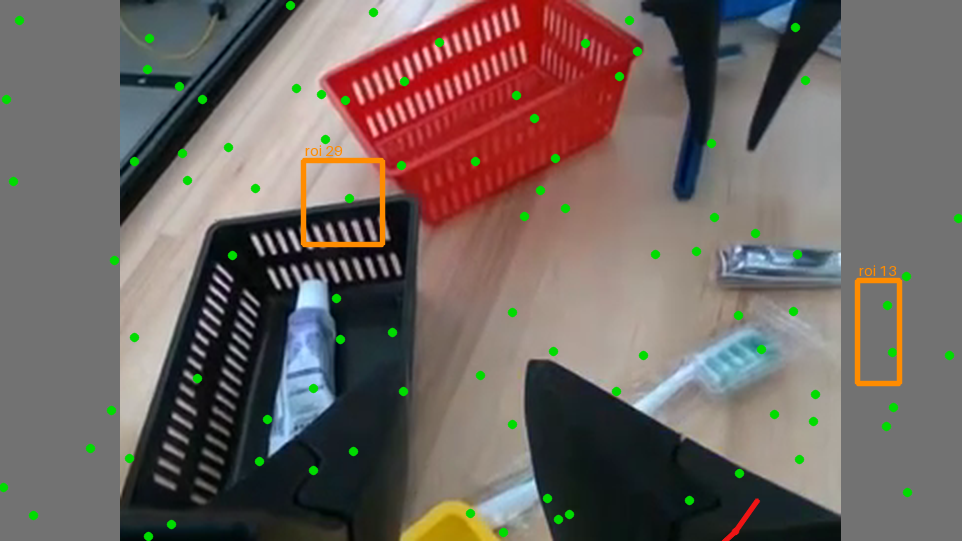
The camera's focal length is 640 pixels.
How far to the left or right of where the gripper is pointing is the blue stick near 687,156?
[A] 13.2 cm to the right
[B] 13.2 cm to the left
[A] 13.2 cm to the right

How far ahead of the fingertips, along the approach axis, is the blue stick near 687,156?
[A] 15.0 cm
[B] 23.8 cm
[B] 23.8 cm

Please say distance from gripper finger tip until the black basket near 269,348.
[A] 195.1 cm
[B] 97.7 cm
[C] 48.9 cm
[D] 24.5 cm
[D] 24.5 cm

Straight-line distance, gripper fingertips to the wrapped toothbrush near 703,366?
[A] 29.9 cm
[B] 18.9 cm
[B] 18.9 cm

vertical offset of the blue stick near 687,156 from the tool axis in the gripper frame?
0.4 cm up

